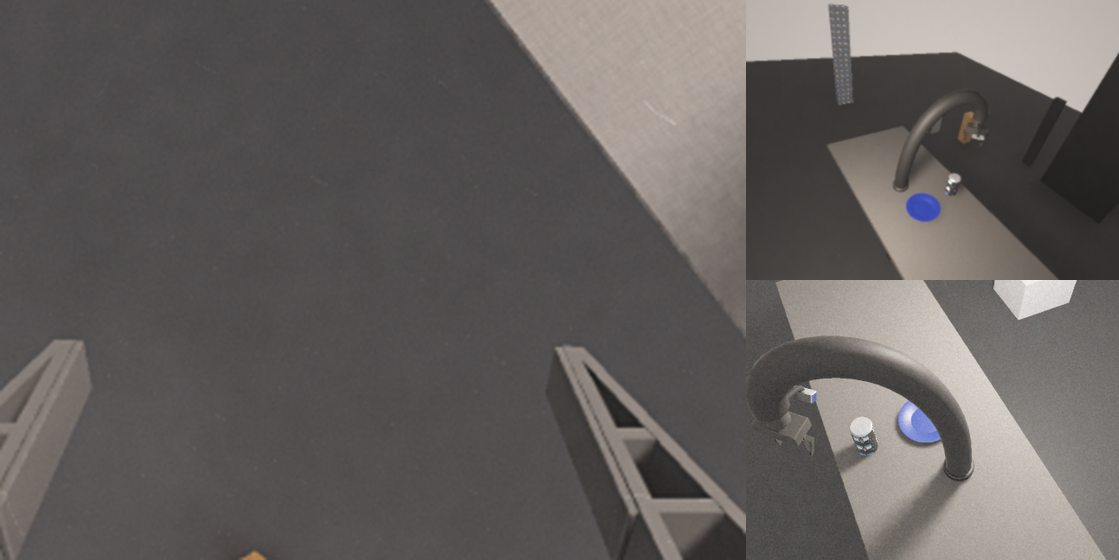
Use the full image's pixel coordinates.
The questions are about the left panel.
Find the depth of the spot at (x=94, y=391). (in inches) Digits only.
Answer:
56.5
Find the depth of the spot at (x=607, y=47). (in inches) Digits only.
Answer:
13.1
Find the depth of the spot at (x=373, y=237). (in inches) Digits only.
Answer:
49.2
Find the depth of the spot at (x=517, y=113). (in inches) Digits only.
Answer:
44.3
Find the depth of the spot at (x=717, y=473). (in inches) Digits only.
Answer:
62.8
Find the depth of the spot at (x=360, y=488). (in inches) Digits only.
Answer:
63.1
